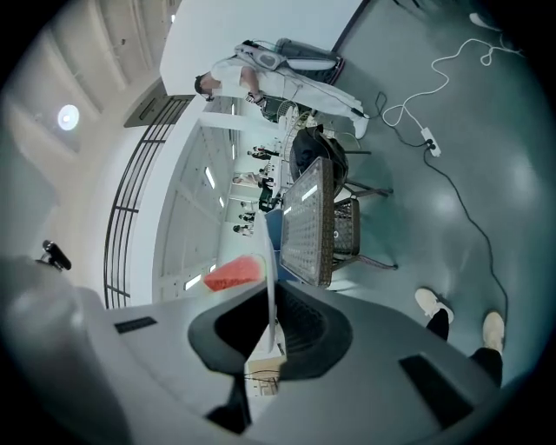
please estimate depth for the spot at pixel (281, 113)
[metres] The camera is 2.16 m from the spot at pixel (281, 113).
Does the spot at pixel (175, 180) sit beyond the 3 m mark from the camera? no
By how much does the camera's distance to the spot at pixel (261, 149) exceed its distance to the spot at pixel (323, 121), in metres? Roughly 3.27 m farther from the camera.
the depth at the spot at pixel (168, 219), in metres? About 2.37 m.
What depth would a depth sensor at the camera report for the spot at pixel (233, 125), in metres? It's roughly 2.42 m from the lens.
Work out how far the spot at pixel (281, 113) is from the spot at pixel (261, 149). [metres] Close to 3.10 m.
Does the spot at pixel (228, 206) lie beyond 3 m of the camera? yes
